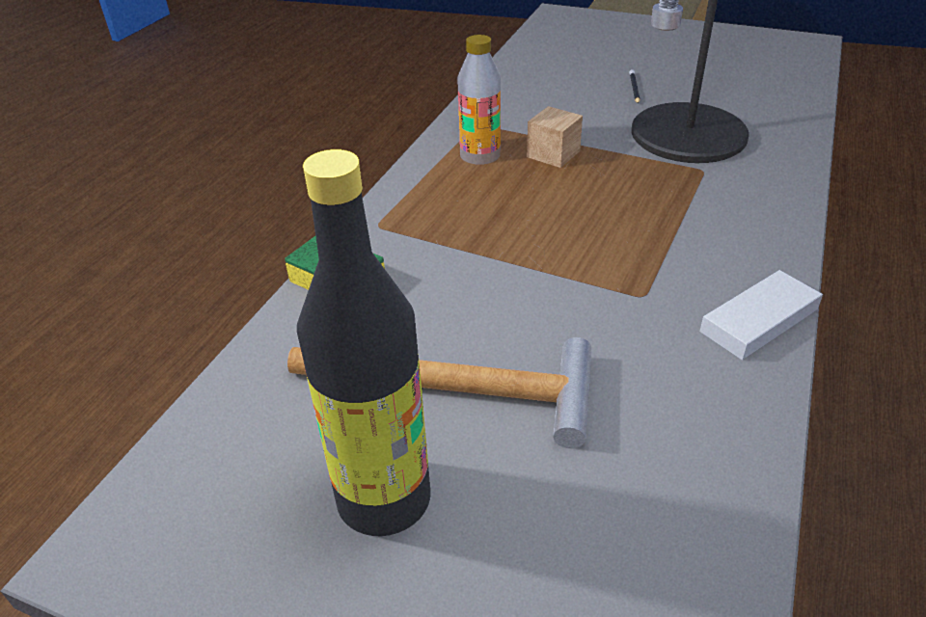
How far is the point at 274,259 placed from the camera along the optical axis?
7.176 feet

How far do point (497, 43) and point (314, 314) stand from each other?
313.0 cm

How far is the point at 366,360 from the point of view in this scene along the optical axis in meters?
0.463

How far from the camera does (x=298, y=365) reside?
0.700 metres

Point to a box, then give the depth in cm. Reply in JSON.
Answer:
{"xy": [760, 313], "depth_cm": 73.4}

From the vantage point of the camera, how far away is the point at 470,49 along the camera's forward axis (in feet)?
3.017

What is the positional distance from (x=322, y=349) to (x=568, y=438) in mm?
257

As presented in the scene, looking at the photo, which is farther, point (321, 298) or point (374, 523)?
point (374, 523)

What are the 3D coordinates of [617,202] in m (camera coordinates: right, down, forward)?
(0.188, -0.128, 0.924)

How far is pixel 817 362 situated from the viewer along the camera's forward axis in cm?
181.7

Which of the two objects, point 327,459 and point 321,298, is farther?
point 327,459

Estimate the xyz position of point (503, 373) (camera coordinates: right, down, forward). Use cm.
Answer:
(3.5, 5.8, 67.6)

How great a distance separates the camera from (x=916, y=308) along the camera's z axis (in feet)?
6.409

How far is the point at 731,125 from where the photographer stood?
103.7 cm

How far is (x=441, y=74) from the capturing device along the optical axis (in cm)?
312.4

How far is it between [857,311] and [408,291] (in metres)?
1.560

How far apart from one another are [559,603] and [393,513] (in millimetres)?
136

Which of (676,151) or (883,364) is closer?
(676,151)
